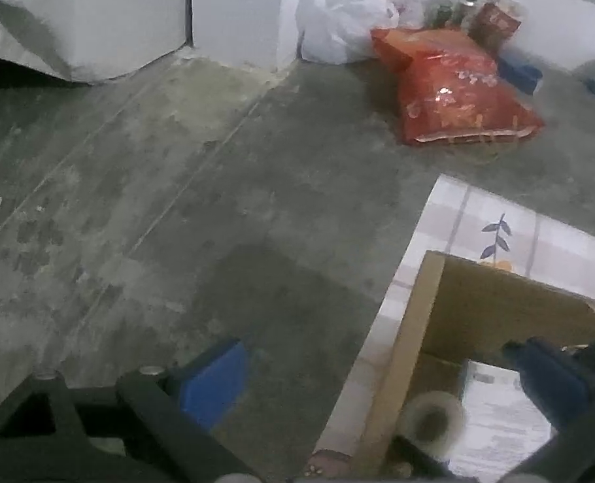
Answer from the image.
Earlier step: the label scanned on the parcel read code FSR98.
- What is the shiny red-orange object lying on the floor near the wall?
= A plastic bag or packet
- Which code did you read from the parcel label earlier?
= FSR98
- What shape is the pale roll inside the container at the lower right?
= It is round, with a hole in the middle.
- Can you tell me whether point [586, 142] or point [381, 266] is closer to the camera?
= point [381, 266]
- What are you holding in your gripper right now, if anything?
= Nothing that I can see
- What's the camera depth reading for the cardboard box near [412, 321]? In millimetres, please. No need to be exact.
= 240
